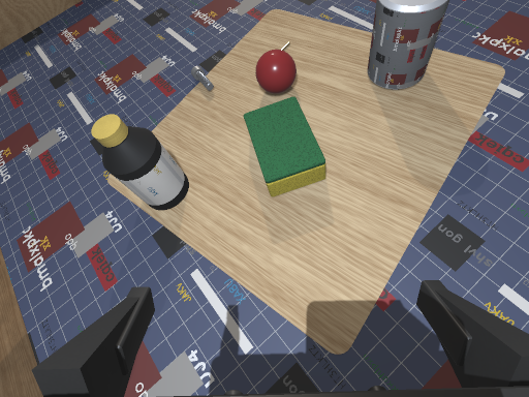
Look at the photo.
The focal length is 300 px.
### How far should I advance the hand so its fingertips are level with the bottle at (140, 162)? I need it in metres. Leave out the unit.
0.204

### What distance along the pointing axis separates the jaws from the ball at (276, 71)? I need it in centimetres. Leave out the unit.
33.1

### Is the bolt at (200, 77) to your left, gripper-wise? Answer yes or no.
Yes

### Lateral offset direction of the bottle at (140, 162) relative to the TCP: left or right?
left

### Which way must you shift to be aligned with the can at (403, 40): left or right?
right

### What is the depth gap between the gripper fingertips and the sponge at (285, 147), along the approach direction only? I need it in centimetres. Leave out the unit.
24.4

